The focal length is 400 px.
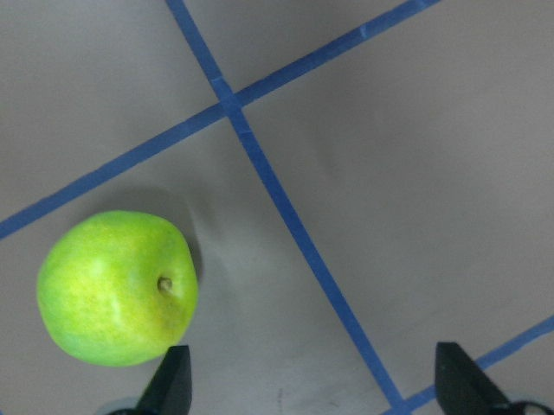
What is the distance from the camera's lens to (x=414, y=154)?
0.268m

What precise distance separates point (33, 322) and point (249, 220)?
15.7cm

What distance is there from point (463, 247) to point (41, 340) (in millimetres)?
290

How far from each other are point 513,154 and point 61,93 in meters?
0.299

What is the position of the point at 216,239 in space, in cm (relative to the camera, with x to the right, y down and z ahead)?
(-4.1, 2.0, 26.5)

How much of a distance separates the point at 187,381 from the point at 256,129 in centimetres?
16.4

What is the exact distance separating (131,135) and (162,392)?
7.18 inches

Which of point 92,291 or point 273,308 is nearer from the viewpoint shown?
point 92,291

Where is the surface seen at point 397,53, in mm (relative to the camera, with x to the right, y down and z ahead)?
(77, -102, 262)

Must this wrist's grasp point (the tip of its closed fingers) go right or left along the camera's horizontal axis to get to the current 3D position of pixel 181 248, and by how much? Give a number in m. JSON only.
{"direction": "left", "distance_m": 0.070}

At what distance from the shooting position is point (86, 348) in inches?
8.03

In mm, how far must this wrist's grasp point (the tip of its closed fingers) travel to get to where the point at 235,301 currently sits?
118

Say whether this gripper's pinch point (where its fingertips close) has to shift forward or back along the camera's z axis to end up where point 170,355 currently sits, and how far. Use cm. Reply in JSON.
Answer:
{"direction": "back", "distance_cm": 2.4}

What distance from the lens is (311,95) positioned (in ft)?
0.854

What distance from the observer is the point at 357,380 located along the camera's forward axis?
11.01 inches

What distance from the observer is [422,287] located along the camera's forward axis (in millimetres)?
277

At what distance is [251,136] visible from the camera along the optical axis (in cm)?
26.0

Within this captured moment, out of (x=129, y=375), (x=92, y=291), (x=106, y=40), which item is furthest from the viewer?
(x=129, y=375)

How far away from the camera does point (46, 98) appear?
25.1 centimetres

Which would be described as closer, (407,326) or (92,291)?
(92,291)

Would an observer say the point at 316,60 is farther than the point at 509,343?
No

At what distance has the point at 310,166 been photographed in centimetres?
26.4

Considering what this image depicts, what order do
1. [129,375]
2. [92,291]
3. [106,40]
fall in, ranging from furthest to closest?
[129,375], [106,40], [92,291]

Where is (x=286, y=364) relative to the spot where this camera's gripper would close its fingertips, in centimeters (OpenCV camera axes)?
(-0.7, 4.9, 11.6)

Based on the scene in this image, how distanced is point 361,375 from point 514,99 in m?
0.215

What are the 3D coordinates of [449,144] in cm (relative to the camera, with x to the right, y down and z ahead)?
(11.4, -4.3, 26.9)

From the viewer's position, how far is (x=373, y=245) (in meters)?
0.272
